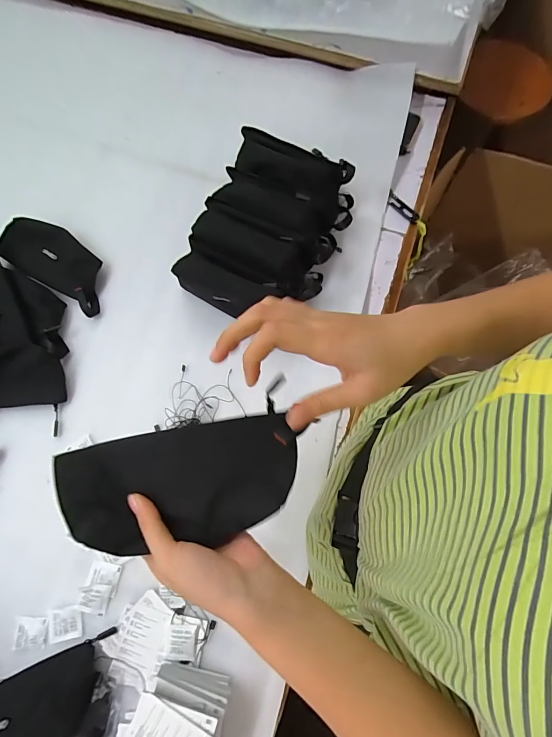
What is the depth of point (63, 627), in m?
0.478
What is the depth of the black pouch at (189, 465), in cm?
28.9
